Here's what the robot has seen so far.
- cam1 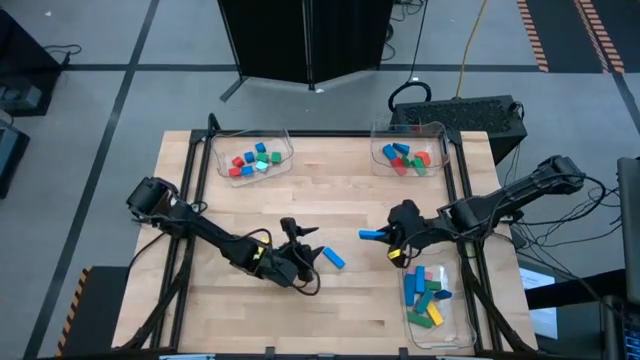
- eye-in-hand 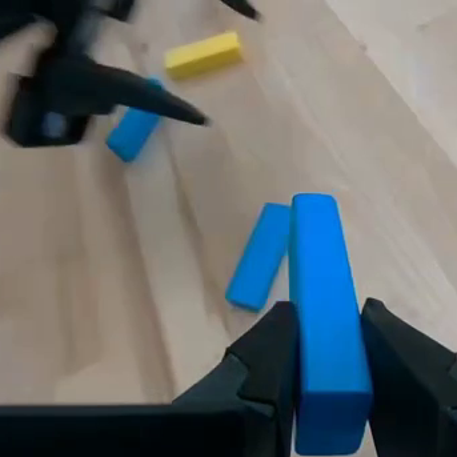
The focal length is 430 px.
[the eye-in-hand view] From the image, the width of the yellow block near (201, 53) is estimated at 29 mm.
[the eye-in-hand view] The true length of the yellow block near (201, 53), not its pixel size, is 76 mm.
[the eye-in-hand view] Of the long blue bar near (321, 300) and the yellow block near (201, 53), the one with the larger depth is the yellow block.
